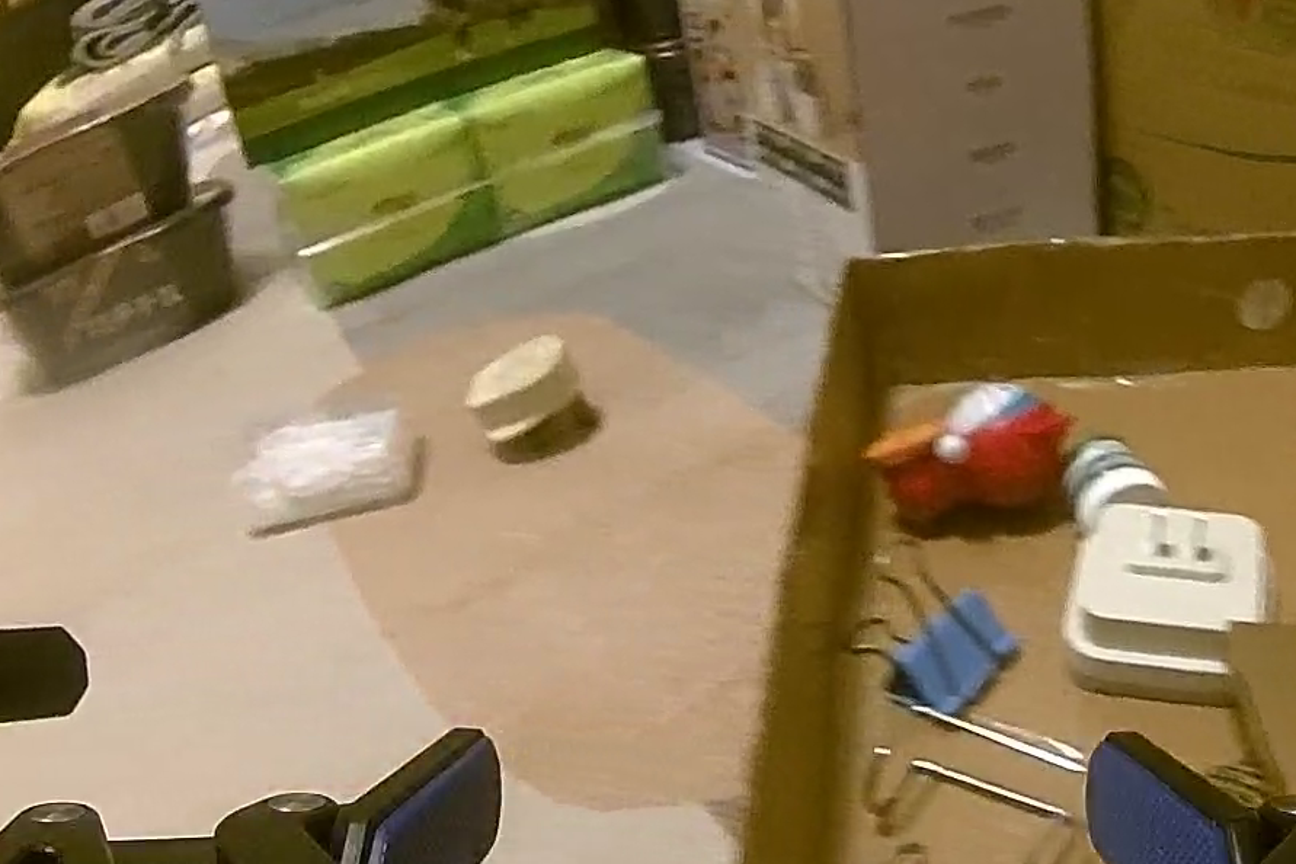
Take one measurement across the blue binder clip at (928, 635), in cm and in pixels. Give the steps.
True size ≈ 3.4 cm
Edge pixels: (893, 692), (953, 597)
Size in pixels = √((953 − 893)² + (692 − 597)²) = 112 px
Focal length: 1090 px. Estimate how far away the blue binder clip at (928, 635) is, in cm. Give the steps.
Distance from the camera = focal length × true size ÷ size in pixels = 1090 × 3.4 ÷ 112 = 33.1 cm
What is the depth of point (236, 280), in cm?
71.8
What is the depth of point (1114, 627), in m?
0.306
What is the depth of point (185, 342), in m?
0.663
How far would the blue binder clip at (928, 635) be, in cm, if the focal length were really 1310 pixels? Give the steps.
Distance from the camera = focal length × true size ÷ size in pixels = 1310 × 3.4 ÷ 112 = 39.8 cm
